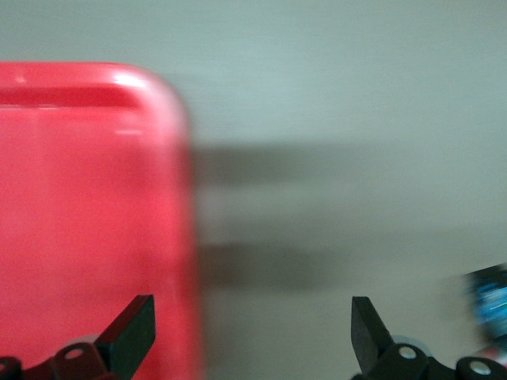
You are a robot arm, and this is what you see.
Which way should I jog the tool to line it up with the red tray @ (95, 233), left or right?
To bring the tool in line with the red tray @ (95, 233), nudge it left.

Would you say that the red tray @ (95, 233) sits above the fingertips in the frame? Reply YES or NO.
YES.

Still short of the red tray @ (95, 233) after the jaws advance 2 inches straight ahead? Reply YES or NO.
YES

